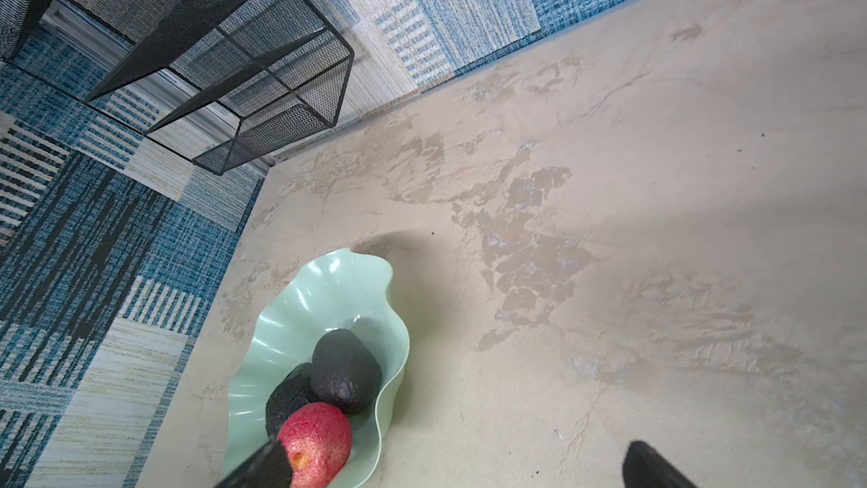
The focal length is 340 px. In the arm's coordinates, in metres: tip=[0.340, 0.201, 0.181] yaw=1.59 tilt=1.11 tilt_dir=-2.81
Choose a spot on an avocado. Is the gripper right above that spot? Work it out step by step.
Avocado: at (347, 376)
Spot straight below the gripper: (594, 479)
Gap right in the picture: about -0.178 m
Gap up in the picture: about 0.075 m
Picture right, in the arm's axes = (cos(yaw), sin(yaw)) = (cos(1.59), sin(1.59)) = (-0.019, 1.000)
Picture up, in the arm's axes = (-sin(yaw), cos(yaw)) = (-1.000, -0.019)
Move = gap right * picture right + gap up * picture up = -0.178 * (-0.019, 1.000) + 0.075 * (-1.000, -0.019) = (-0.072, -0.179) m
Target = tip + move = (0.340, 0.201) + (-0.072, -0.179) = (0.268, 0.022) m
Distance to move = sqrt((-0.072)^2 + (-0.179)^2) = 0.193 m
Lined up (within 0.02 m)? 0.193 >= 0.02, so no
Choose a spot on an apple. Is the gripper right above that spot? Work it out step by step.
Apple: at (316, 429)
Spot straight below the gripper: (594, 479)
Gap right in the picture: about -0.178 m
Gap up in the picture: about 0.034 m
Picture right, in the arm's axes = (cos(yaw), sin(yaw)) = (cos(1.59), sin(1.59)) = (-0.019, 1.000)
Picture up, in the arm's axes = (-sin(yaw), cos(yaw)) = (-1.000, -0.019)
Move = gap right * picture right + gap up * picture up = -0.178 * (-0.019, 1.000) + 0.034 * (-1.000, -0.019) = (-0.031, -0.179) m
Target = tip + move = (0.340, 0.201) + (-0.031, -0.179) = (0.309, 0.022) m
Distance to move = sqrt((-0.031)^2 + (-0.179)^2) = 0.182 m
Lined up (within 0.02 m)? 0.182 >= 0.02, so no
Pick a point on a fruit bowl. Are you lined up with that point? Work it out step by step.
Fruit bowl: at (337, 295)
Spot straight below the gripper: (594, 479)
Gap right in the picture: about -0.225 m
Gap up in the picture: about 0.167 m
Picture right, in the arm's axes = (cos(yaw), sin(yaw)) = (cos(1.59), sin(1.59)) = (-0.019, 1.000)
Picture up, in the arm's axes = (-sin(yaw), cos(yaw)) = (-1.000, -0.019)
Move = gap right * picture right + gap up * picture up = -0.225 * (-0.019, 1.000) + 0.167 * (-1.000, -0.019) = (-0.163, -0.228) m
Target = tip + move = (0.340, 0.201) + (-0.163, -0.228) = (0.177, -0.027) m
Distance to move = sqrt((-0.163)^2 + (-0.228)^2) = 0.280 m
Lined up (within 0.02 m)? 0.280 >= 0.02, so no
